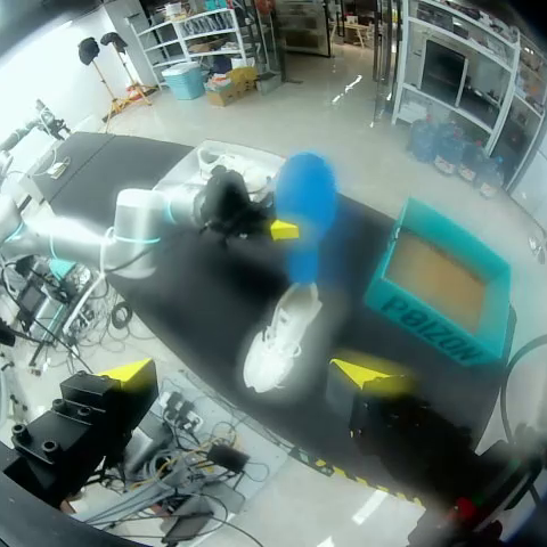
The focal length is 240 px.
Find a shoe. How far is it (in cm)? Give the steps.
Location: (274, 350)
Edge pixels: (265, 328), (300, 345)
Size in pixels = √((300 − 265)² + (345 − 328)²) = 39 px
True size ≈ 8.6 cm
Depth = focal length × true size ÷ size in pixels = 240 × 8.6 ÷ 39 = 52.9 cm
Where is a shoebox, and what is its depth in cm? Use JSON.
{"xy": [439, 284], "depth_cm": 53.2}
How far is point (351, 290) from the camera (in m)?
0.597
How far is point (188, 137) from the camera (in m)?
2.459
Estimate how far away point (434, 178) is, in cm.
159.8
